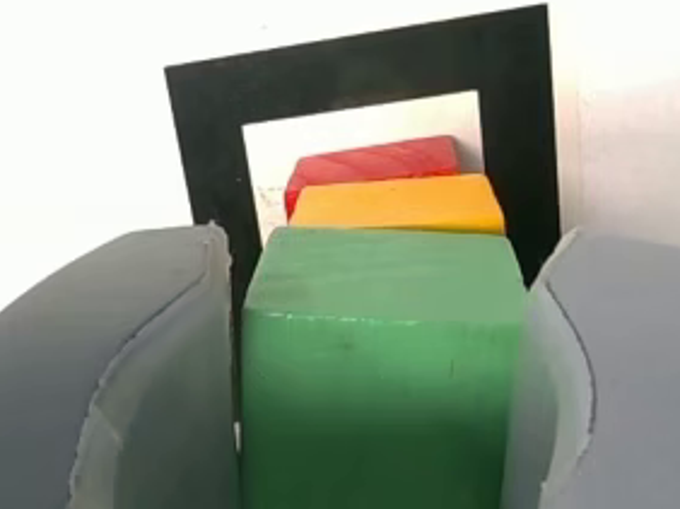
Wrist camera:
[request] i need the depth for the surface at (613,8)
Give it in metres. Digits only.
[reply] 0.241
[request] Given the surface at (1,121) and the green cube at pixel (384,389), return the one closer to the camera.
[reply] green cube at pixel (384,389)
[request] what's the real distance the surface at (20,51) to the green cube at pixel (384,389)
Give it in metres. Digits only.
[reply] 0.177
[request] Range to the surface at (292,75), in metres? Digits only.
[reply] 0.249
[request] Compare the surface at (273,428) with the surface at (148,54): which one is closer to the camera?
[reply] surface at (273,428)
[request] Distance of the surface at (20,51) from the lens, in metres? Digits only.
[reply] 0.250
